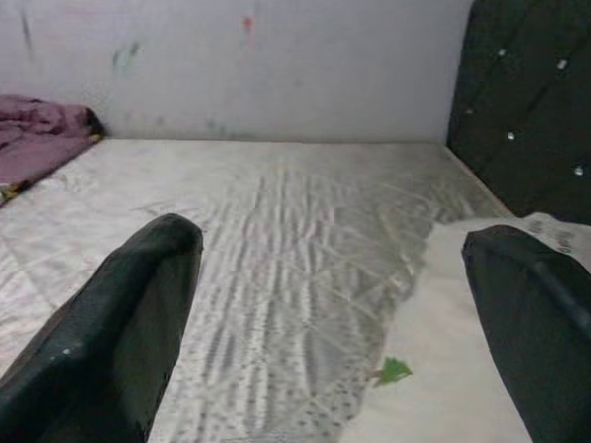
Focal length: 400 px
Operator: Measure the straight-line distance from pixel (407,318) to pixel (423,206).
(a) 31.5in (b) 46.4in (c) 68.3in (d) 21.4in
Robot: d
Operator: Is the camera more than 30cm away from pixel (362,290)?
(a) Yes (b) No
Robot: a
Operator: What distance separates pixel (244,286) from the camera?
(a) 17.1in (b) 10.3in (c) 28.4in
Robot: c
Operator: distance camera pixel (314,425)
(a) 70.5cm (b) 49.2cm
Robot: b
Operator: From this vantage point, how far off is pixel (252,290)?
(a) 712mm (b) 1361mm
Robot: a
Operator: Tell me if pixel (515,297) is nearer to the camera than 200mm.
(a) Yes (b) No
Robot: a
